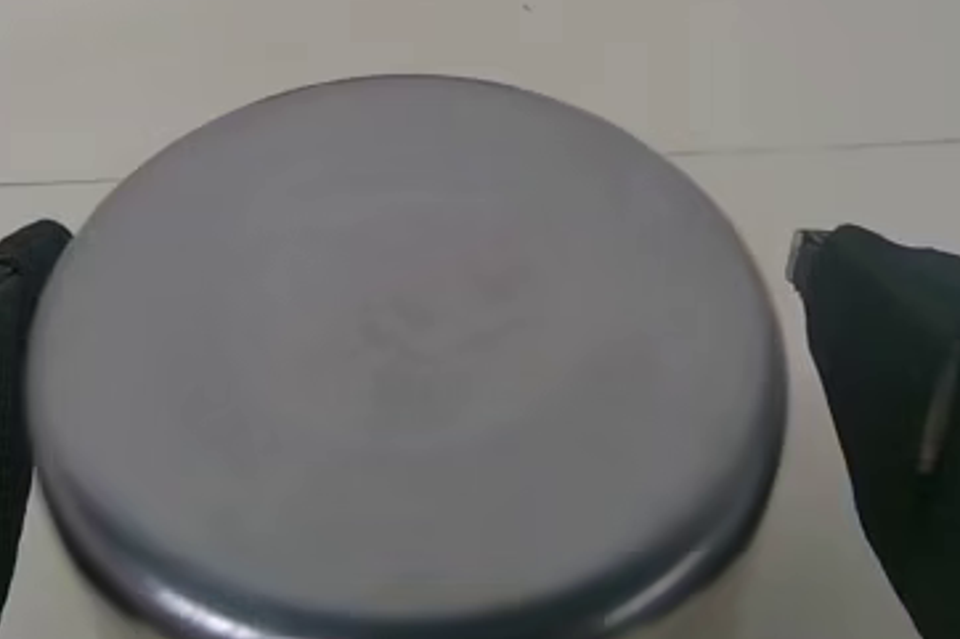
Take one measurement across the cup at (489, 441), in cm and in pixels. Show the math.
True size ≈ 5.0 cm
Edges: (33, 441), (783, 441)
Size in the image = 783 − 33 = 750 px
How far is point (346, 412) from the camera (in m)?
0.062
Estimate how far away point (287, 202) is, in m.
0.071
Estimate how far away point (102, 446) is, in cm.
6.7
